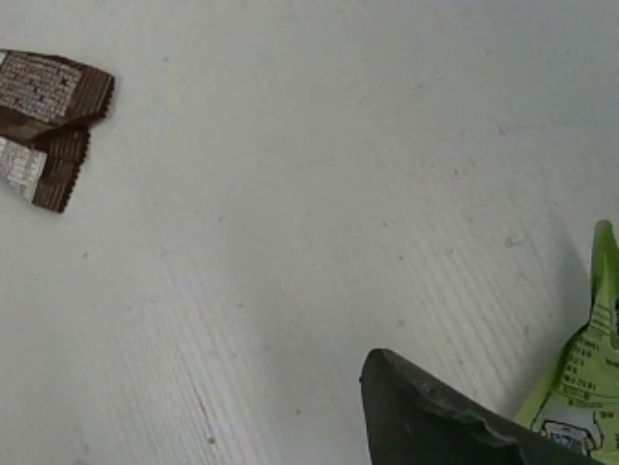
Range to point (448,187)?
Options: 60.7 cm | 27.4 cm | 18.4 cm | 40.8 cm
27.4 cm

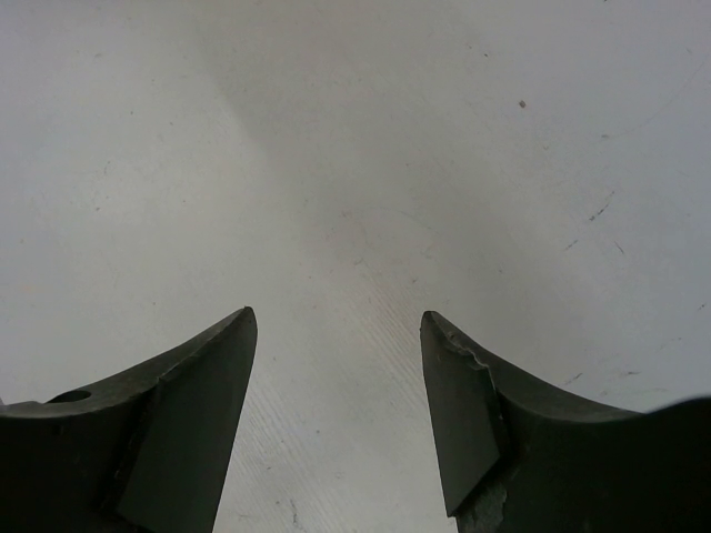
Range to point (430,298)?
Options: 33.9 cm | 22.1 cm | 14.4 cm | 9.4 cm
33.9 cm

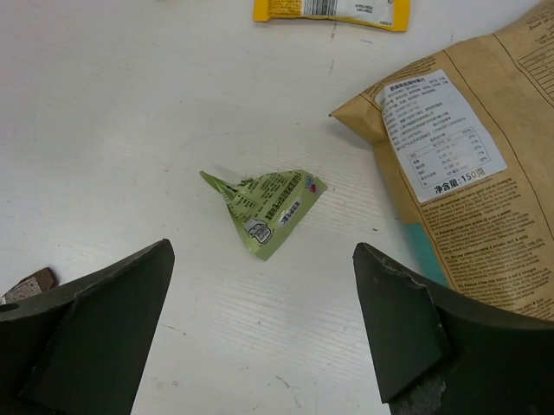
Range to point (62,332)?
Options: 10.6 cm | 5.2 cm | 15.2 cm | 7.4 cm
7.4 cm

